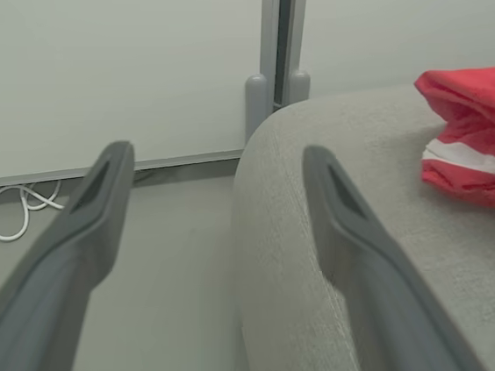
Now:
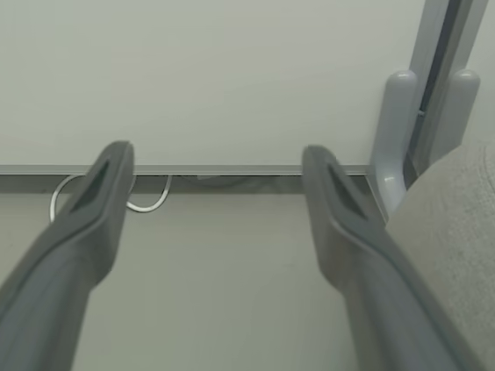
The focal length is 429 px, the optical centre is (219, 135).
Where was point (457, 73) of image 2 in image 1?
[294, 73]
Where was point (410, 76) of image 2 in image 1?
[261, 78]
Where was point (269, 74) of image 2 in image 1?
[158, 85]
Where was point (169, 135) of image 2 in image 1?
[84, 142]
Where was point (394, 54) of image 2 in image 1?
[245, 63]
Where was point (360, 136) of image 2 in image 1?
[234, 127]
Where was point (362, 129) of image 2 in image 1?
[235, 121]
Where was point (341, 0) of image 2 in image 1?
[202, 27]
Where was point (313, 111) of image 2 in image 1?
[196, 111]
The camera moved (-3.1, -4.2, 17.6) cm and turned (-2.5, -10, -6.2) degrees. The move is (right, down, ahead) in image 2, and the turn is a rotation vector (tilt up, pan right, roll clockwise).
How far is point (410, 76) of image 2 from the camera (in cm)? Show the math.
Match in image 1: (261, 78)
Lens distortion: small
With the camera's turn undone = (261, 78) rotated by (2.5, 10, 6.2) degrees = (346, 66)
Shift in x = 346 - 410 = -64 px
Pixels from centre = 346 - 219 = 127 px
Depth = (focal length × move right - pixels from centre × move ahead) / shift = (429 × (-3.1) - 127 × 17.6) / (-64) = (-1329.9 - 2235.2) / (-64) = -3565.1 / (-64) = 55.7 cm
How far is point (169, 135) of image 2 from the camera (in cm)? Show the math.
Match in image 1: (84, 142)
Lens distortion: small
With the camera's turn undone = (84, 142) rotated by (2.5, 10, 6.2) degrees = (164, 113)
Shift in y = 113 - 135 = -22 px
Pixels from centre = 113 - 135 = -22 px
Depth = (focal length × move down - pixels from centre × move ahead) / shift = (429 × (-4.2) - (-22) × 17.6) / (-22) = (-1801.8 - (-387.2)) / (-22) = -1414.6 / (-22) = 64.3 cm
